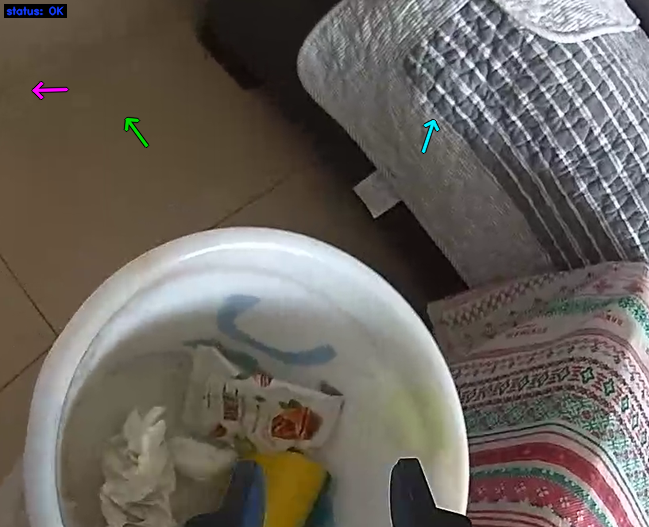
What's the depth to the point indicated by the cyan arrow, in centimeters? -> 47.5 centimeters
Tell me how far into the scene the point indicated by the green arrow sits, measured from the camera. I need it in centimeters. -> 56.1 centimeters
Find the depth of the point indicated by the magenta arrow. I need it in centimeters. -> 50.9 centimeters
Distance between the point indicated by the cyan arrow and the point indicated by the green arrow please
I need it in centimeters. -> 36.5 centimeters
